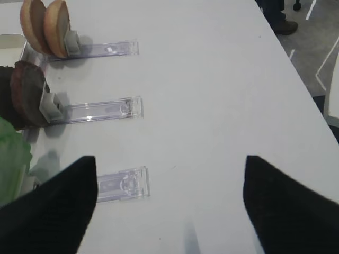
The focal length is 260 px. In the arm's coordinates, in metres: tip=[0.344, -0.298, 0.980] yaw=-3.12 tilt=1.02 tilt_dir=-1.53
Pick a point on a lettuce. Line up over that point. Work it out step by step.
Lettuce: pixel (10, 159)
Going straight down, the gripper lands at: (174, 249)
Offset right in the image ≈ -0.149 m
Offset up in the image ≈ 0.061 m
Image right, in the arm's axes = (cos(yaw), sin(yaw)) = (cos(-3.12), sin(-3.12)) = (-1.000, -0.022)
Image up, in the arm's axes = (-sin(yaw), cos(yaw)) = (0.022, -1.000)
Move = offset right × image right + offset up × image up = -0.149 × (-1.000, -0.022) + 0.061 × (0.022, -1.000) = (0.150, -0.058) m
Target = tip + move = (0.344, -0.298) + (0.150, -0.058) = (0.494, -0.356) m
Length of the move = √(0.150² + (-0.058)²) = 0.161 m
Lined up before moving (within 0.02 m)? 0.161 ≥ 0.02, so no
